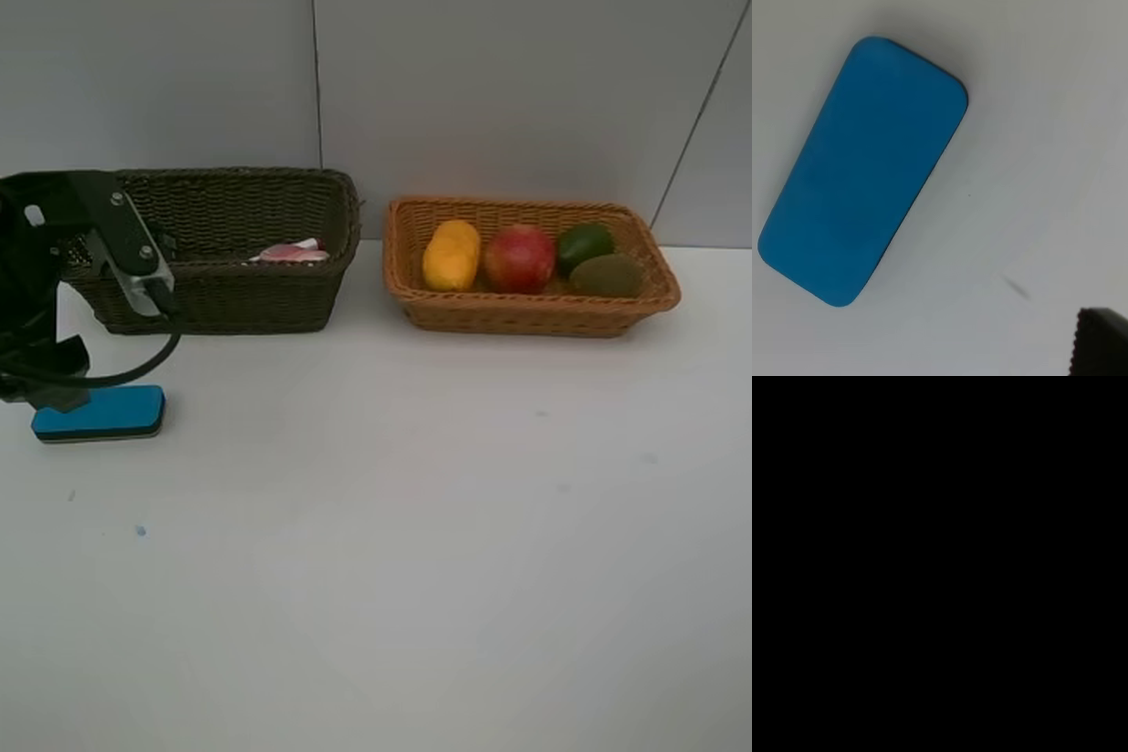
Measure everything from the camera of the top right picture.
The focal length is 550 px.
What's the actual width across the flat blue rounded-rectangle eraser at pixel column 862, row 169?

Roughly 5.1 centimeters.

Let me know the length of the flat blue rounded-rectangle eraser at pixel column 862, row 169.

Estimated 11.2 centimeters.

